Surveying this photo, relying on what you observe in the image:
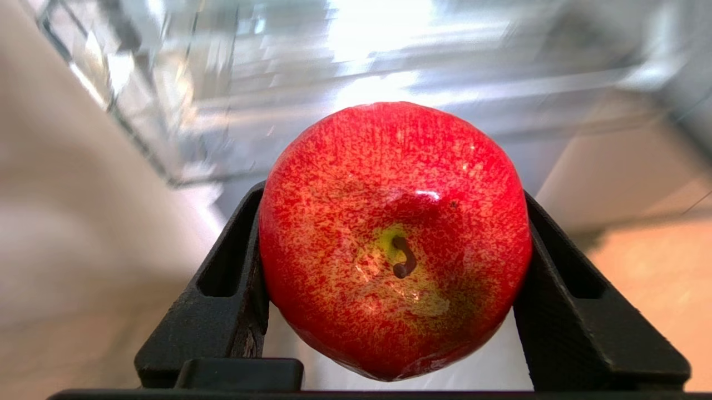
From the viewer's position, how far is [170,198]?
0.704 metres

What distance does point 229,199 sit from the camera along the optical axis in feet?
1.858

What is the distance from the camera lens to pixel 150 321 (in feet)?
3.426

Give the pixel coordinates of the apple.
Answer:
[393, 239]

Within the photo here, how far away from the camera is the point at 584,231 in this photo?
1159 millimetres

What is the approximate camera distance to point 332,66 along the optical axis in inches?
18.45

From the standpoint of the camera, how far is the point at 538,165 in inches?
26.35

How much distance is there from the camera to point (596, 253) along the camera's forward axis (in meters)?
1.118

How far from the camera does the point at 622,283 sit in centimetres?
106.4
